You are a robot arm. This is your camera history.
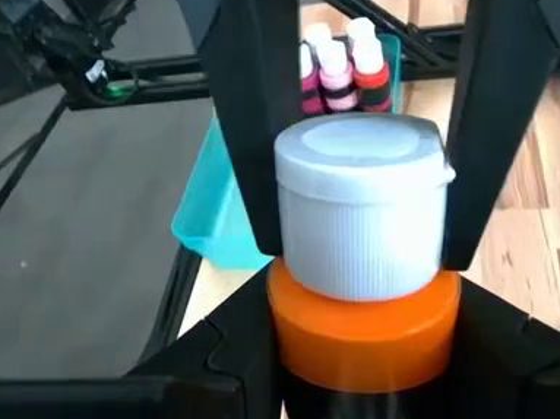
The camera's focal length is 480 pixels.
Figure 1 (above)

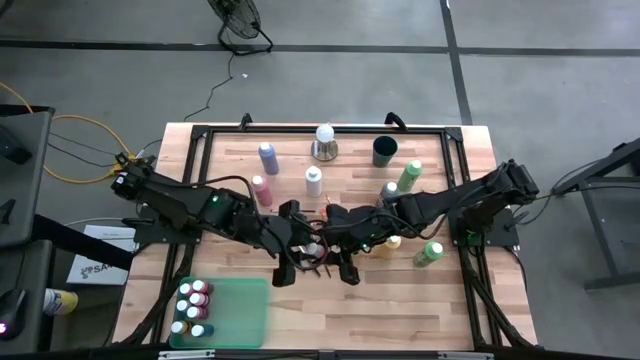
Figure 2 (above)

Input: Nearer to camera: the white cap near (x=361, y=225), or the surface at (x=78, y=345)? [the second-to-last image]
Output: The white cap near (x=361, y=225).
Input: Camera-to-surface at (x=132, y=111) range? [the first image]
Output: Approx. 2.151 m.
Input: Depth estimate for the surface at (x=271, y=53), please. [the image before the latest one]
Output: Approx. 0.076 m.
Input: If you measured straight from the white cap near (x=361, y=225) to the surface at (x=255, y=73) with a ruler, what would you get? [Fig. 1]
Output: Approx. 0.029 m.
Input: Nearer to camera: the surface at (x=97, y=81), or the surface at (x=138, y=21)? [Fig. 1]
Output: The surface at (x=97, y=81).
